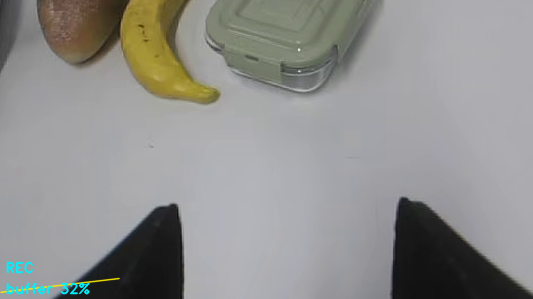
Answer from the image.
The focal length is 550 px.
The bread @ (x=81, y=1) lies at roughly 446 mm from the camera.
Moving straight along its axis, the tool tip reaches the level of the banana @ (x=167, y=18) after 374 mm.
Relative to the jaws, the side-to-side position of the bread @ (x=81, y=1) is 157 mm to the left.
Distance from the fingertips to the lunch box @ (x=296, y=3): 314 mm.
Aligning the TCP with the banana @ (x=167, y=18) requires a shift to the left.
